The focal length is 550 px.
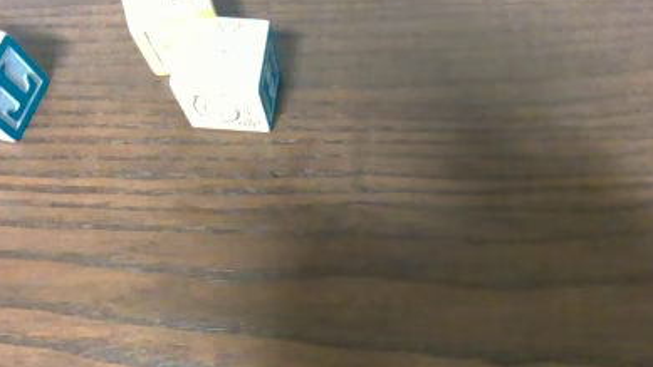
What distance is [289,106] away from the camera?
0.219 metres

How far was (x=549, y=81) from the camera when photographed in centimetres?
21.8

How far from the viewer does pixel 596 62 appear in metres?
0.220

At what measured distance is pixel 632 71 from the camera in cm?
21.8

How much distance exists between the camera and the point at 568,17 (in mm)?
230

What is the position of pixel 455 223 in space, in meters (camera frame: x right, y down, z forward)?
(0.048, 0.015, 0.196)

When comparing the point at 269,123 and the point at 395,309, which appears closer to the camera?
the point at 395,309

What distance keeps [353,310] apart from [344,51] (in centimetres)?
10.7

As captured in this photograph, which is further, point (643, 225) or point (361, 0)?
point (361, 0)

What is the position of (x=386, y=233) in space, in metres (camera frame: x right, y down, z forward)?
(0.022, 0.018, 0.196)

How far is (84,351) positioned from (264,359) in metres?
0.060

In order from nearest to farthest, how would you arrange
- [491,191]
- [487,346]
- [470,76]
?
1. [487,346]
2. [491,191]
3. [470,76]

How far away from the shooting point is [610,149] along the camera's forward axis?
0.670 feet

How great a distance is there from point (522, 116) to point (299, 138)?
0.289 feet

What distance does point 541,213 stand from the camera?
0.642 ft

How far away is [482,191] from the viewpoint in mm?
200

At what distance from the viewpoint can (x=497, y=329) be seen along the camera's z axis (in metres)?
0.179

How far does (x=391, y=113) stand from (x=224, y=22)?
0.070 meters

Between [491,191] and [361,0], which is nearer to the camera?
[491,191]

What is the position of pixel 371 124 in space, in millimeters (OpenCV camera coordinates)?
(18, -23, 214)

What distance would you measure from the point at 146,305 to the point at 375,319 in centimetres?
7.9

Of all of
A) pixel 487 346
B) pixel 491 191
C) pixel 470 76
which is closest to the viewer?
pixel 487 346
